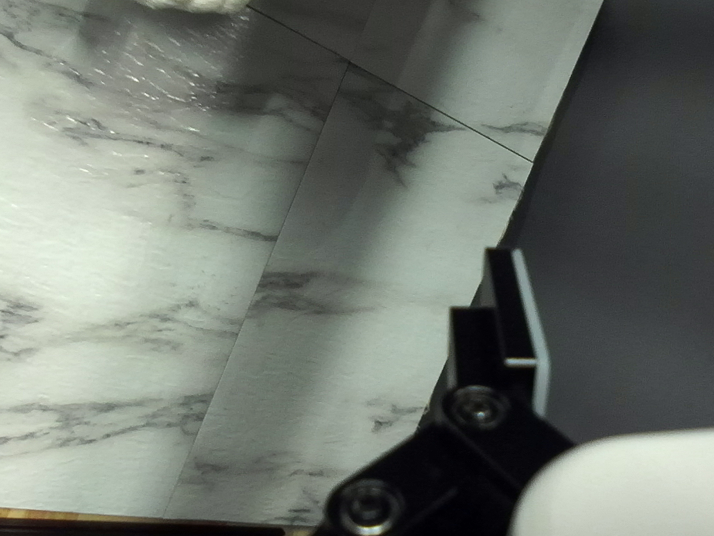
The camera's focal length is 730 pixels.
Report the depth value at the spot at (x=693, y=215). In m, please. 0.403m or so.
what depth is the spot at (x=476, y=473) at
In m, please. Roughly 0.099m from the viewpoint.
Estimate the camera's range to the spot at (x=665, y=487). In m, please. Approximately 0.072m.
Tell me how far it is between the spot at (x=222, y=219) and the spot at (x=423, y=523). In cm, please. Close to 30.9cm.
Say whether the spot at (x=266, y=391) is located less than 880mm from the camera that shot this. yes
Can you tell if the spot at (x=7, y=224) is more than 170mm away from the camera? yes
